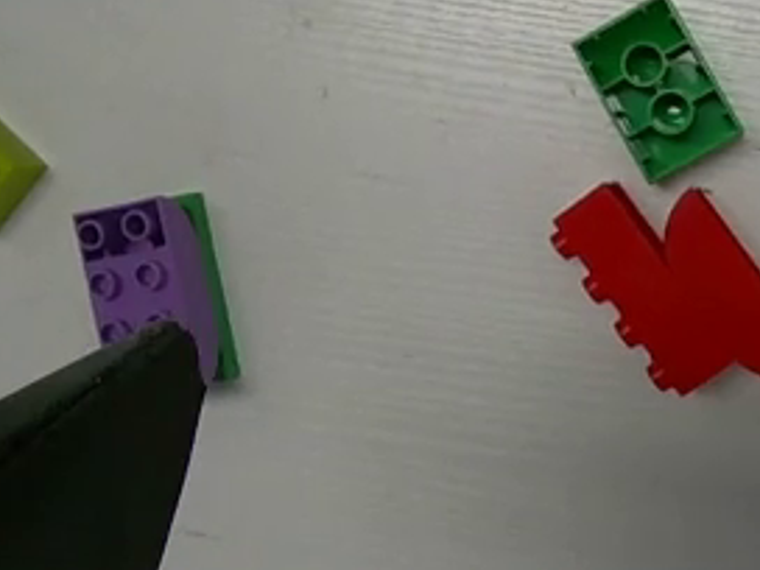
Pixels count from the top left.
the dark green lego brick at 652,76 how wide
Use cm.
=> 3.1 cm
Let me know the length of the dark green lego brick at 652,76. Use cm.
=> 4.7 cm
